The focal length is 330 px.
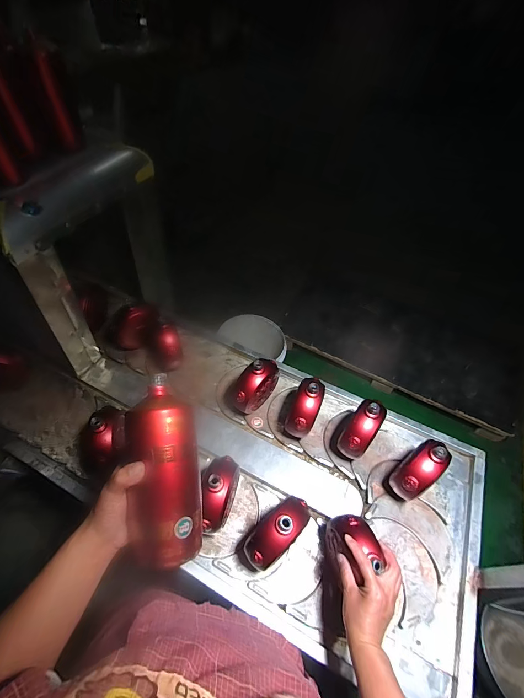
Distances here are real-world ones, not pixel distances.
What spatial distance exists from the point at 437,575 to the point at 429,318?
1.285 metres

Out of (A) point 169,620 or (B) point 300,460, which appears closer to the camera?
(A) point 169,620

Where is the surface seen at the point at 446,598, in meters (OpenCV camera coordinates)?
(0.349, 0.475, 0.647)

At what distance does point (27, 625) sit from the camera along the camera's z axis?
0.312m

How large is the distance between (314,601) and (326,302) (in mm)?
1433

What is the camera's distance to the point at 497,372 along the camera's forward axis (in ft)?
5.361

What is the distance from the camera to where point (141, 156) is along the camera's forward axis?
2.532 ft

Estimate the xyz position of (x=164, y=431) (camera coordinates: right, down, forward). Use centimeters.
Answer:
(-11.1, 9.4, 36.6)

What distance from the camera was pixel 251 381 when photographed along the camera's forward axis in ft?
2.555

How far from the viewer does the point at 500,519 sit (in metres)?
1.438

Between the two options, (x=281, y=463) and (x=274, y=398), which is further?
(x=274, y=398)

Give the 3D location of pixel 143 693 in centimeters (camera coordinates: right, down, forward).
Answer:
(-8.7, 25.3, 23.7)

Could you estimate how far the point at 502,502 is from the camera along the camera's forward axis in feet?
4.838

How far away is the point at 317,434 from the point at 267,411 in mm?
136

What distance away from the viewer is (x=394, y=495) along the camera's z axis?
2.452 ft

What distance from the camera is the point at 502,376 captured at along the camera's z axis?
163.1 centimetres

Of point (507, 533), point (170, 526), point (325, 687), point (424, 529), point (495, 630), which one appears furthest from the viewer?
point (507, 533)

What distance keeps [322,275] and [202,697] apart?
1.771m

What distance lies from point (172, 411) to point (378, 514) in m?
0.570

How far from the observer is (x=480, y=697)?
3.473ft

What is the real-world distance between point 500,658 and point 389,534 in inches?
34.33

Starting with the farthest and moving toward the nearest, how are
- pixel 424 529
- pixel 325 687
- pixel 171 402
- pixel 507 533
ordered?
pixel 507 533
pixel 424 529
pixel 325 687
pixel 171 402

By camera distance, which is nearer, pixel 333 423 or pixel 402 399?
pixel 333 423
